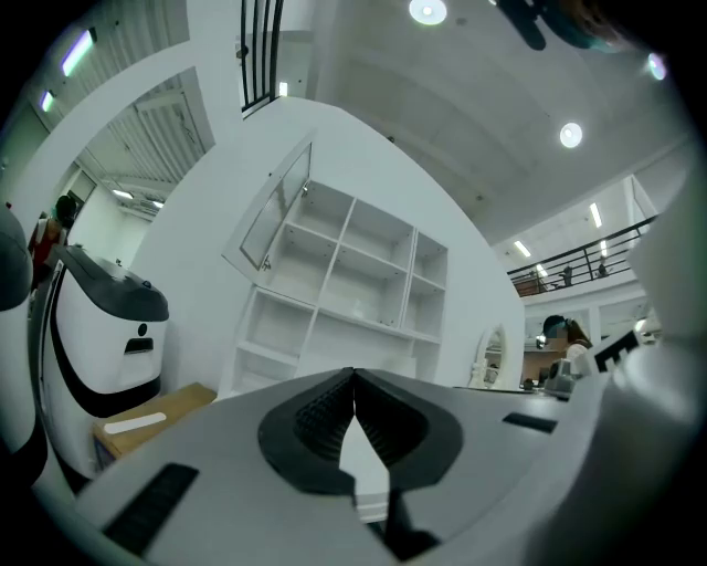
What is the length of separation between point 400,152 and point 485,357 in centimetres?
241.4

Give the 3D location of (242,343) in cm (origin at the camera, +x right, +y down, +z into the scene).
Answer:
(-46.9, 25.2, 61.3)

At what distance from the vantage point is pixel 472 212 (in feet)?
13.632

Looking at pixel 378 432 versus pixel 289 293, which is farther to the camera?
pixel 289 293

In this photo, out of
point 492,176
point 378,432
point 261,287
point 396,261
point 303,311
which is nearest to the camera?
point 378,432

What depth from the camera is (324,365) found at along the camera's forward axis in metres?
0.884

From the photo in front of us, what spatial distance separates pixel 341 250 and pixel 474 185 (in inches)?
199.26

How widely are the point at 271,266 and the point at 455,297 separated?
1381mm

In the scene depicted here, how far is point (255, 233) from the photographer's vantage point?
0.494 metres

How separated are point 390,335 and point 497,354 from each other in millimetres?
1381

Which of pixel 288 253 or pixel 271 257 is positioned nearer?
pixel 271 257

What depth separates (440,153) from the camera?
3294 mm

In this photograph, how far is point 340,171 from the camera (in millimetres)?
1233

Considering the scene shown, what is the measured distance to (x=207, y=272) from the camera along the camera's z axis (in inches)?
31.93

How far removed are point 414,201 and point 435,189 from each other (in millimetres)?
482

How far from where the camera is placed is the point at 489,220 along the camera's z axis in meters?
3.909

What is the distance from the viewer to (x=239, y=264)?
1.477ft

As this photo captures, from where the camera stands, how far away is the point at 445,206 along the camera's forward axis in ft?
5.123

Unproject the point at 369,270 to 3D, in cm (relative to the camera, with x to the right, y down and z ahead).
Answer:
(10.1, -8.4, 100.7)

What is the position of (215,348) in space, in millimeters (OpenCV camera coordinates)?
(-759, 359, 740)

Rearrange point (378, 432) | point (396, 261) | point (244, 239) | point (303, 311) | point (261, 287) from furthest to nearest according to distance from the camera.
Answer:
point (396, 261)
point (303, 311)
point (261, 287)
point (244, 239)
point (378, 432)

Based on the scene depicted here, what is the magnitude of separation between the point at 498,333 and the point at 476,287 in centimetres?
54.7
